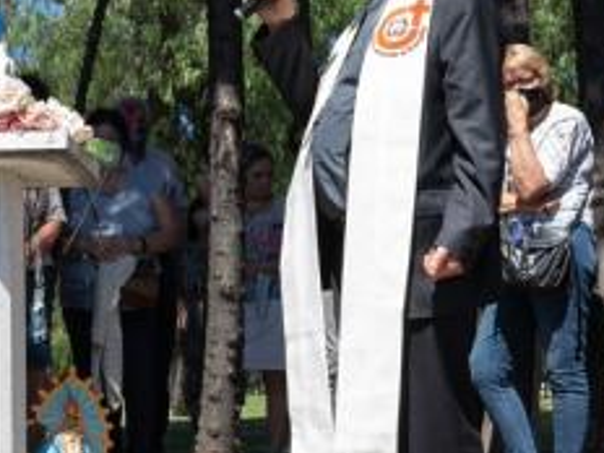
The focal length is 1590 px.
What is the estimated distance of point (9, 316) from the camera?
4378mm

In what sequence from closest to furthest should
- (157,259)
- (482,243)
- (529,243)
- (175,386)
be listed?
1. (482,243)
2. (529,243)
3. (157,259)
4. (175,386)

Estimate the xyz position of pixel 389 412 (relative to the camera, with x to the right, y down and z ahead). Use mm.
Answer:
(230, 502, 4373)

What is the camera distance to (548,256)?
20.2ft

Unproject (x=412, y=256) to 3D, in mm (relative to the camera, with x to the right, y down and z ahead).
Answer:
(297, 81, 4423)

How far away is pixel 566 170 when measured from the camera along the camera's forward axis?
20.3ft

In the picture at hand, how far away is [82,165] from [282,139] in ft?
57.4

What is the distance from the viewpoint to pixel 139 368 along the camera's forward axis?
8061 mm

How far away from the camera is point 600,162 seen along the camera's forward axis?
738 cm

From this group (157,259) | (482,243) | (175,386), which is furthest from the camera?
(175,386)

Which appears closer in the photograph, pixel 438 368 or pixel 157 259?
pixel 438 368

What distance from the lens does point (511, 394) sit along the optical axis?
6.36 metres

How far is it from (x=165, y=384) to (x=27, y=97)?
3.88 meters

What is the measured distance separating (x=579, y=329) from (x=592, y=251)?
15.2 inches

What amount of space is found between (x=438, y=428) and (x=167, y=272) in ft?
13.2

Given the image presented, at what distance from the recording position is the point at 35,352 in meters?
6.18

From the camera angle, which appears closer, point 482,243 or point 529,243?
point 482,243

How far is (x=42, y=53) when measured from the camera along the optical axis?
21556 mm

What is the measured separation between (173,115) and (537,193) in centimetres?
1597

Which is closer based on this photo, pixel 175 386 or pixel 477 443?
pixel 477 443

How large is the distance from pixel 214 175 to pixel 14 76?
2648 mm

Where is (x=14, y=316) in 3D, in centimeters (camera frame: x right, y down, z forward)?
(-81, 26, 443)

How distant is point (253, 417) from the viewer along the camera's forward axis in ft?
40.7
